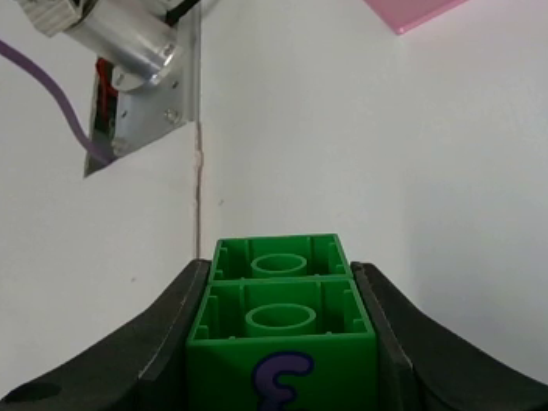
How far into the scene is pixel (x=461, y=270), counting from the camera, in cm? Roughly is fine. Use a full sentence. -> From the viewpoint of this photo, pixel (x=461, y=270) is 29 cm away.
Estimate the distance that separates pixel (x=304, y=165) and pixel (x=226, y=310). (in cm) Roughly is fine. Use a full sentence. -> distance from pixel (x=304, y=165) to pixel (x=226, y=310) is roughly 27 cm
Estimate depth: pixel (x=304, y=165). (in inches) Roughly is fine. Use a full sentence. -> Measured from the camera, pixel (x=304, y=165) is 15 in away.
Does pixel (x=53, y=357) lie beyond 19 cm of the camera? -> Yes
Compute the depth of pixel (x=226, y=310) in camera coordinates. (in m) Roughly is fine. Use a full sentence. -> Pixel (x=226, y=310) has a depth from the camera of 0.11 m.
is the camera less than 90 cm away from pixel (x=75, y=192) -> Yes
